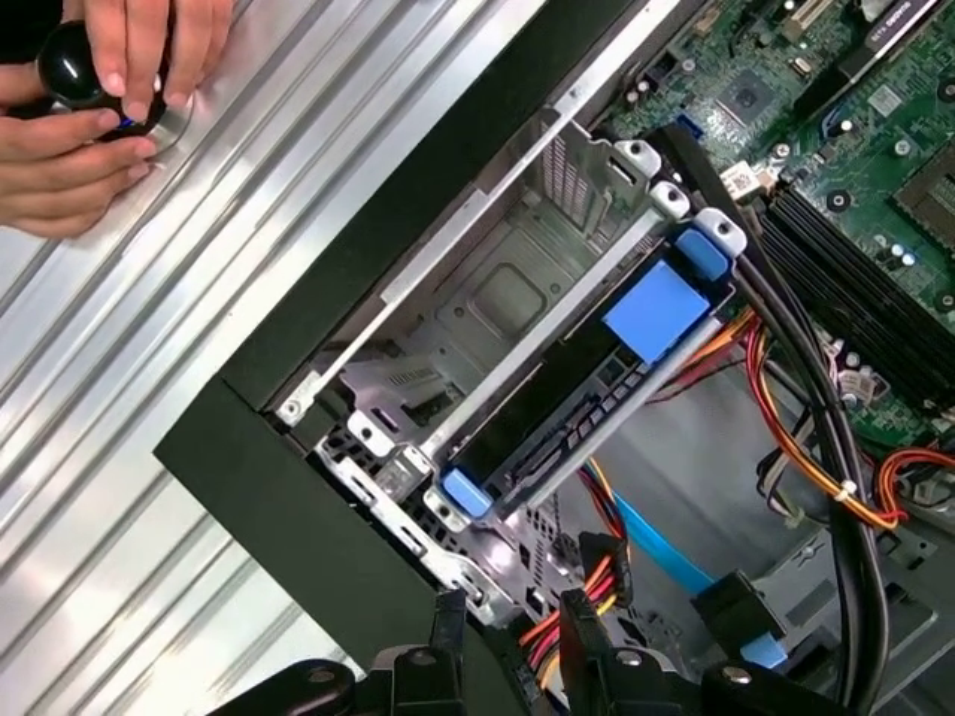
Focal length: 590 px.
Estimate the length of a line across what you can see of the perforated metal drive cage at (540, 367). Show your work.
Real size: about 13.5 cm
Edge pixels: (391, 532), (688, 205)
Apparent size = sqrt((688 - 391)^2 + (532 - 205)^2) = 442 px
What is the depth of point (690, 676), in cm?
31.2
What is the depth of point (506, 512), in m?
0.199
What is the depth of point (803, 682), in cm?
31.6
